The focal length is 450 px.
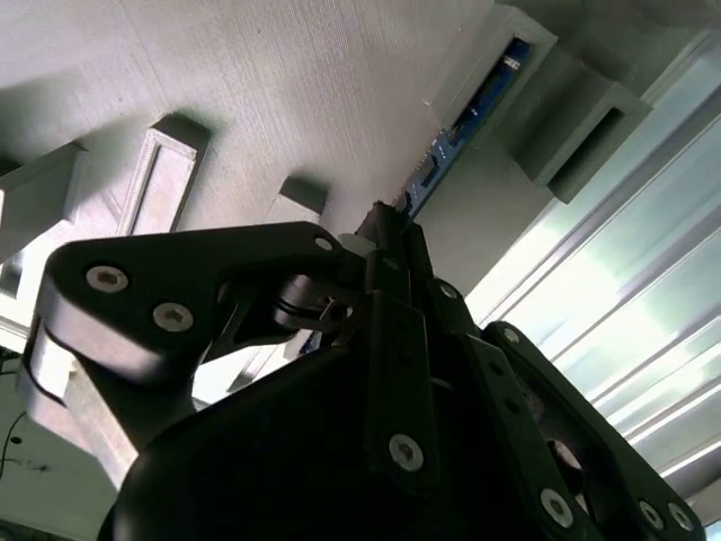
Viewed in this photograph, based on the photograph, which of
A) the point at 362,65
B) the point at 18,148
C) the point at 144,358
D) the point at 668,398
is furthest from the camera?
the point at 668,398

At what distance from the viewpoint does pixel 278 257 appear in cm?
10.3

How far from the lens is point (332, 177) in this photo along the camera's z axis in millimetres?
165

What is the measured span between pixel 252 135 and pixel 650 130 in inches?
5.53

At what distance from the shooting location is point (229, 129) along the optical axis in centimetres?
15.6

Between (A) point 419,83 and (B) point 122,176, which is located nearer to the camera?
(A) point 419,83

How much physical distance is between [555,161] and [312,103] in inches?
3.16

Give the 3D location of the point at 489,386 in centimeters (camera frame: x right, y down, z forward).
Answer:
(2.6, 2.4, 8.8)

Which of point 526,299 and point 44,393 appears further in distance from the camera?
point 526,299

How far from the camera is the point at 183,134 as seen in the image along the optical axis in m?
0.152

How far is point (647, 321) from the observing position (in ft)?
0.661

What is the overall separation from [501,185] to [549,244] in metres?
0.038

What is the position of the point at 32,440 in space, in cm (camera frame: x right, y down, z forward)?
(-110.8, 58.7, 149.5)

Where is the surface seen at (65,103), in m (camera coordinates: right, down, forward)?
(-0.102, -0.057, 0.154)

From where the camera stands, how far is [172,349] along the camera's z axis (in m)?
0.070

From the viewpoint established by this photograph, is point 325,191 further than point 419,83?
Yes

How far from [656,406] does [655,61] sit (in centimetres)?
17.7

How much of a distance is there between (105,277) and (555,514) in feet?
0.266

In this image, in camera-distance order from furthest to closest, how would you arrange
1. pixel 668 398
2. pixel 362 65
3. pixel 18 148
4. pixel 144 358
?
pixel 668 398, pixel 18 148, pixel 362 65, pixel 144 358

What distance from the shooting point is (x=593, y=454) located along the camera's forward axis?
0.309 feet

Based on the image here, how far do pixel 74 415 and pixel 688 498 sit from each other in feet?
1.092

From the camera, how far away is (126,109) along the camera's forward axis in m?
0.154

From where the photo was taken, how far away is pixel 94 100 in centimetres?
15.3
